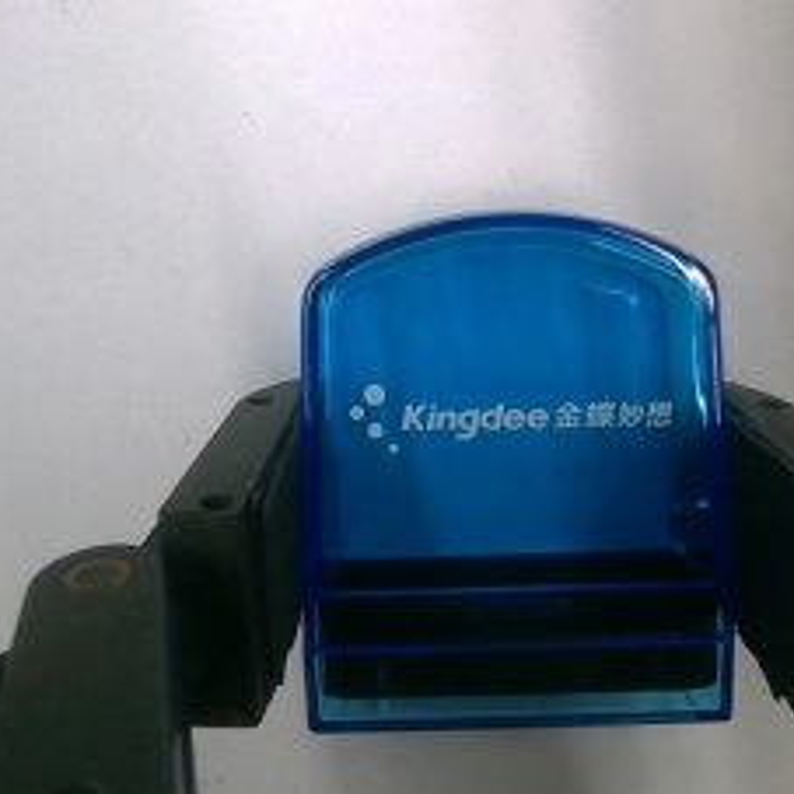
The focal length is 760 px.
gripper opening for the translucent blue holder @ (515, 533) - 4.5 cm
